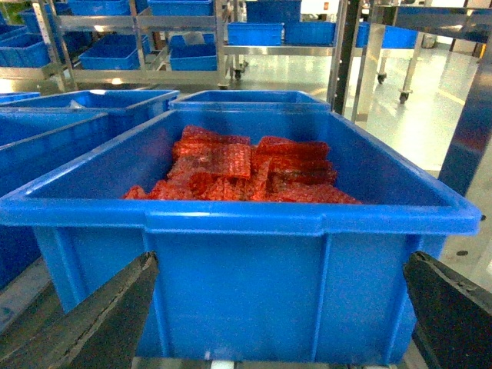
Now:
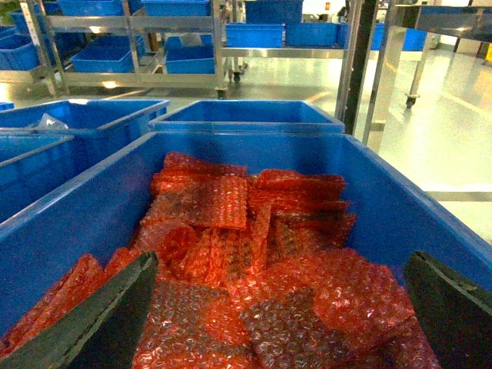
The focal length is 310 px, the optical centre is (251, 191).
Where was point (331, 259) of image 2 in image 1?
[312, 188]
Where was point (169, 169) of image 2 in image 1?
[187, 138]
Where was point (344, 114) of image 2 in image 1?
[334, 101]
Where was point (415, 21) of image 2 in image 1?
[393, 19]
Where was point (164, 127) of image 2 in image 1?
[181, 106]
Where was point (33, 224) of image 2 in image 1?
[106, 154]
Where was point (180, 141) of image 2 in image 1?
[195, 117]
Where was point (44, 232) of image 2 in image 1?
[111, 162]
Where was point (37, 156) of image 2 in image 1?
[83, 125]
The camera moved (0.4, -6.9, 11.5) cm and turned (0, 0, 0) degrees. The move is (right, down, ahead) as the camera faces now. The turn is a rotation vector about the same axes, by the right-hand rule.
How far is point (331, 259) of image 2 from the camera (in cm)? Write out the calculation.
Same point in image 1: (312, 188)
Lens distortion: small
With the camera's turn undone = (312, 188) rotated by (0, 0, 0) degrees = (312, 188)
Shift in y = 188 − 259 = -71 px
Pixels from centre = 188 − 191 = -3 px
Depth = (focal length × move down − pixels from centre × move ahead) ÷ shift = (310 × (-6.9) − (-3) × 11.5) ÷ (-71) = (-2139 − (-34.5)) ÷ (-71) = -2104.5 ÷ (-71) = 29.6 cm
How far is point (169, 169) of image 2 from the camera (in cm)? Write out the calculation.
Same point in image 1: (187, 138)
Lens distortion: small
With the camera's turn undone = (187, 138) rotated by (0, 0, 0) degrees = (187, 138)
Shift in y = 138 − 169 = -31 px
Pixels from centre = 138 − 191 = -53 px
Depth = (focal length × move down − pixels from centre × move ahead) ÷ shift = (310 × (-6.9) − (-53) × 11.5) ÷ (-31) = (-2139 − (-609.5)) ÷ (-31) = -1529.5 ÷ (-31) = 49.3 cm
